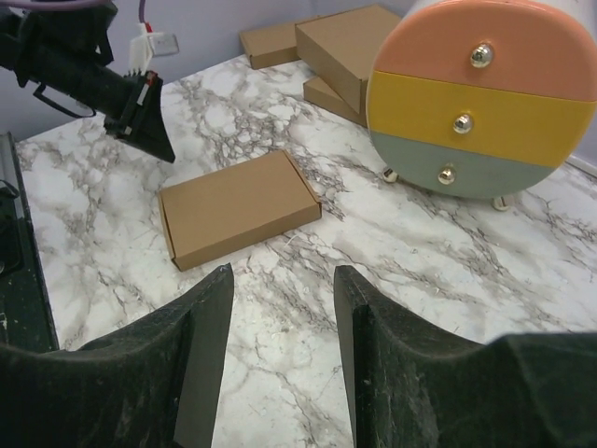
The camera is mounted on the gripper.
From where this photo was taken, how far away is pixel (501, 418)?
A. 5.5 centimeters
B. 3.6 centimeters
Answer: B.
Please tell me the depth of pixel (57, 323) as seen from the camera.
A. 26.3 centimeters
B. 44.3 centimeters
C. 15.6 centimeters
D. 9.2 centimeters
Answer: B.
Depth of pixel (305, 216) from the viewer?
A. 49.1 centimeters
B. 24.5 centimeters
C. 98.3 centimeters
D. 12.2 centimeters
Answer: A.
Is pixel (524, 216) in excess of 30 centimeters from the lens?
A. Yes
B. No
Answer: A.
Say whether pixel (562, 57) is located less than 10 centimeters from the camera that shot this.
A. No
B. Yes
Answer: A.
